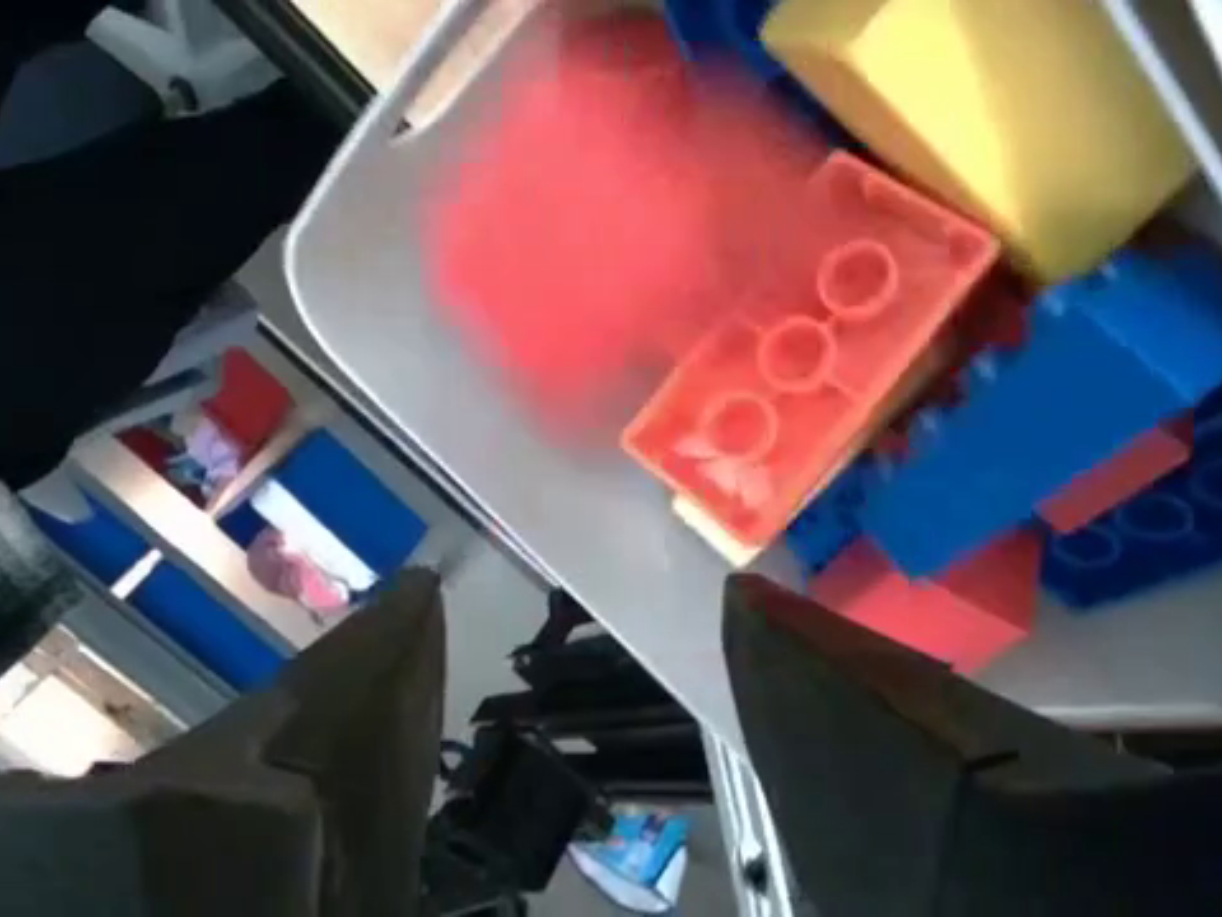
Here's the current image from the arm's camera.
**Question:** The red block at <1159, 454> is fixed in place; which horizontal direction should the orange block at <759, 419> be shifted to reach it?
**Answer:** right

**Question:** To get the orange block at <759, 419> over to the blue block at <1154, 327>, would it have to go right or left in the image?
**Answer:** right

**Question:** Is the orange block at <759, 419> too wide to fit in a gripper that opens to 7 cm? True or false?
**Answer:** false

